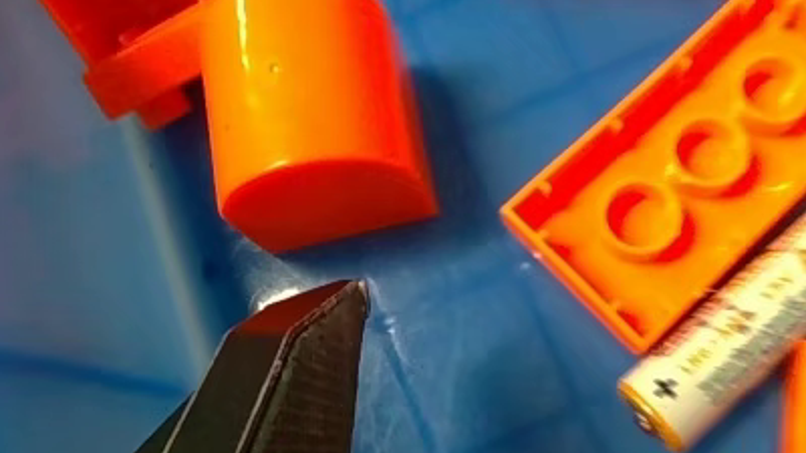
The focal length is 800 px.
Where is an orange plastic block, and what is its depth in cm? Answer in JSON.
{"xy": [655, 204], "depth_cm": 12.8}
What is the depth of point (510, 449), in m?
0.12
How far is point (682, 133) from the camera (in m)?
0.13
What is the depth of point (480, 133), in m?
0.14
